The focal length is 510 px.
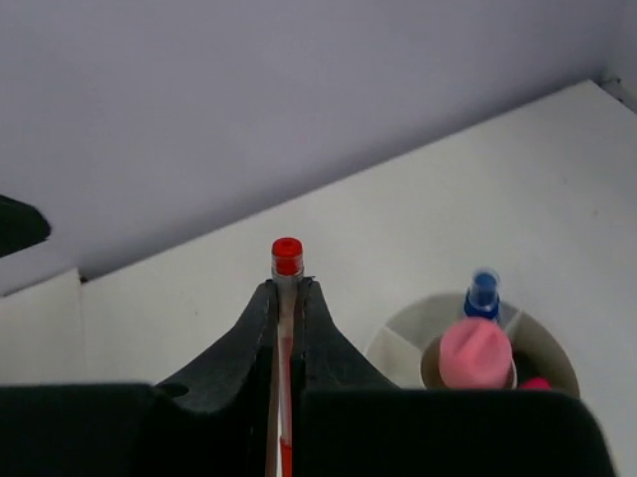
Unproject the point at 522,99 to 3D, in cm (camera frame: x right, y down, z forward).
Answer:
(26.1, -17.7, 64.1)

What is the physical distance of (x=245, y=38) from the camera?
459 mm

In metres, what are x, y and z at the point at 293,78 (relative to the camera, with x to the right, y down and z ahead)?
(-0.025, -0.162, 0.506)

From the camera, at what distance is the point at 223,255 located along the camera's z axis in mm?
566

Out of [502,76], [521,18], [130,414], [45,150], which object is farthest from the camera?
[502,76]

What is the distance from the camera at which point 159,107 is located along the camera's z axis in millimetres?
477

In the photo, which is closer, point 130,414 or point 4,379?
point 130,414

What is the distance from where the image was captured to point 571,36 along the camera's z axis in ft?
1.953

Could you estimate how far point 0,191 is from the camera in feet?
1.578

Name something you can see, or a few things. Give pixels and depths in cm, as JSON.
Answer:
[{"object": "cup", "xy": [475, 355], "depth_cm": 29.3}]

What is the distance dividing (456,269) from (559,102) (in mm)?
283

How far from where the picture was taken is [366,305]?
19.47 inches

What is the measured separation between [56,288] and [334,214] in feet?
1.078

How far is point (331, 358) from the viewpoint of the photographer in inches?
3.50

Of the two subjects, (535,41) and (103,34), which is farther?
(535,41)

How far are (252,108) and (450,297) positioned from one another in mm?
275

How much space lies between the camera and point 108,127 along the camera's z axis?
0.474m

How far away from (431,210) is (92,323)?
1.268ft
